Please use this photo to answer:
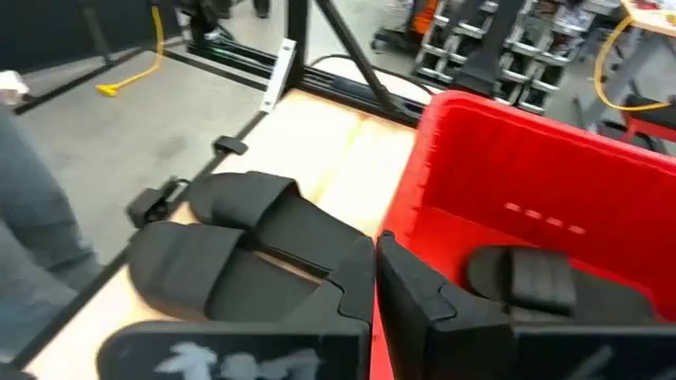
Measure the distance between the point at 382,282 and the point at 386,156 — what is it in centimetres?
57.0

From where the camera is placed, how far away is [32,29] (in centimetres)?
176.7

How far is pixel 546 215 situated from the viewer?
48.8 cm

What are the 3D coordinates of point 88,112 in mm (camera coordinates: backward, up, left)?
(-1750, 412, 1300)

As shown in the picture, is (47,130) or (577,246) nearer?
(577,246)

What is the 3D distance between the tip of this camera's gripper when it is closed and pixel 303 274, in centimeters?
37.0

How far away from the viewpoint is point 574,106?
248.3 cm

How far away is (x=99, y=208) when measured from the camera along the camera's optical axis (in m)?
1.383

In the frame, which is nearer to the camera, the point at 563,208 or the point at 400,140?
the point at 563,208

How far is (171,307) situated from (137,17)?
7.757 ft

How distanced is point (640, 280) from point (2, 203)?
3.845 ft

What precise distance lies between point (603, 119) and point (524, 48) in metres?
0.774

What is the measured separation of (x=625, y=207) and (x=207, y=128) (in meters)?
1.741

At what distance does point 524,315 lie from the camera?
42.2 cm

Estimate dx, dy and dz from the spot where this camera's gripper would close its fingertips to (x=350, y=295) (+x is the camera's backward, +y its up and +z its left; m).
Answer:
(0.043, -0.002, 0.009)

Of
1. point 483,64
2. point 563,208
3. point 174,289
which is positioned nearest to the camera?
point 174,289

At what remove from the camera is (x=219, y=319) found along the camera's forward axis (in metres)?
0.392

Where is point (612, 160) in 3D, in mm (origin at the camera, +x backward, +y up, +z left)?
(-402, 37, -323)

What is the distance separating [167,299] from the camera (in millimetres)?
386

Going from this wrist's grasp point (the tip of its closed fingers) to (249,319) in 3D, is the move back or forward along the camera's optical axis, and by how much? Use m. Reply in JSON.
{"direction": "forward", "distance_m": 0.288}

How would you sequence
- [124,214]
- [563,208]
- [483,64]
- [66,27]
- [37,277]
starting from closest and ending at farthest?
[563,208], [483,64], [37,277], [124,214], [66,27]

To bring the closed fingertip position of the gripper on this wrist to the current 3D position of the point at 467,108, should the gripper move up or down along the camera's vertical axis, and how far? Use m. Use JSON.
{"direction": "up", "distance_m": 0.124}

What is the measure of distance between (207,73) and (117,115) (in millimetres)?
596

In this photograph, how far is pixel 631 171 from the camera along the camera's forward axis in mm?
401

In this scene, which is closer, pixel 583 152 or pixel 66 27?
pixel 583 152

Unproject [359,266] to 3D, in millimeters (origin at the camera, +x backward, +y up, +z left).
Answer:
(-80, -17, -5)

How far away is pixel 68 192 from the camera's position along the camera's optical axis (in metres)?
1.414
